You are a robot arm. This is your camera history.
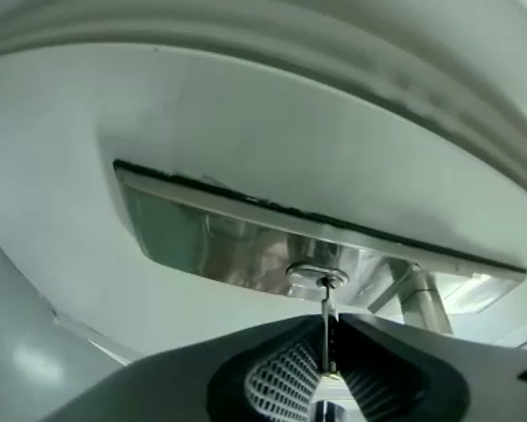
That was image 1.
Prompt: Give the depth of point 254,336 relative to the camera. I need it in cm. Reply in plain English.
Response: About 7.9cm from the camera.

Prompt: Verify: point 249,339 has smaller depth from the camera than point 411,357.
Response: no

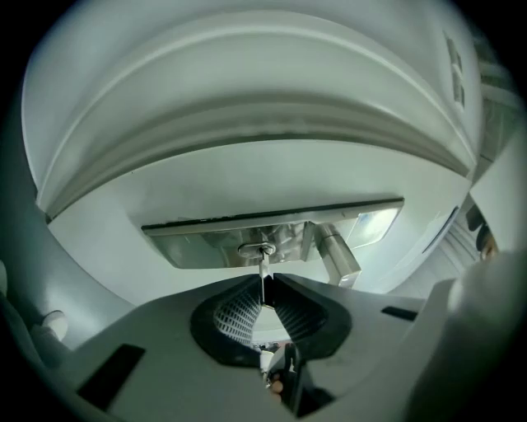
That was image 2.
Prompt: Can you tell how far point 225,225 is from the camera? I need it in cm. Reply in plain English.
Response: About 12.8cm from the camera.

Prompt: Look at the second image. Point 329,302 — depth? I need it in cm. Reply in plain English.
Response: Depth: 5.3cm.

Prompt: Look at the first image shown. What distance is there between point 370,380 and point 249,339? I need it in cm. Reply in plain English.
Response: About 5.9cm.

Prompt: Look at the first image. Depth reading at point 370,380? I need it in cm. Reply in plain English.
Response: Roughly 6.9cm.

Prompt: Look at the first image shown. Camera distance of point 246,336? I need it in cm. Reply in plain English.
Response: It's 7.9cm away.

